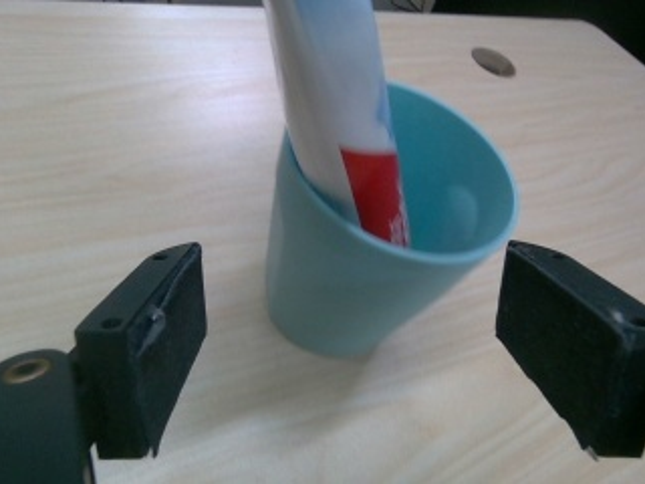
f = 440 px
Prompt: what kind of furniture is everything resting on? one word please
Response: table

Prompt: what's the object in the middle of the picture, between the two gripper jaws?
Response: it's a light blue-green cup with a tube-like item in it.

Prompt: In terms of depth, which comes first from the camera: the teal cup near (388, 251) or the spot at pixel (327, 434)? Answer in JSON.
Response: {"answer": "teal cup near (388, 251)"}

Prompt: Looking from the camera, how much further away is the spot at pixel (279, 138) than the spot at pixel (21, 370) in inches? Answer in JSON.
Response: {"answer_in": 8.9}

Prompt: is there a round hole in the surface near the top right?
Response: yes, there is

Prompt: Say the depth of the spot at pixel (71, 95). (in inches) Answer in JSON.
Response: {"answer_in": 10.3}

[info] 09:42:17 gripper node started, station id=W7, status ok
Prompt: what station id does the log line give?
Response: station id W7

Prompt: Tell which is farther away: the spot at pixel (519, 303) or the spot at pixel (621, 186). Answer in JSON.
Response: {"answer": "spot at pixel (621, 186)"}

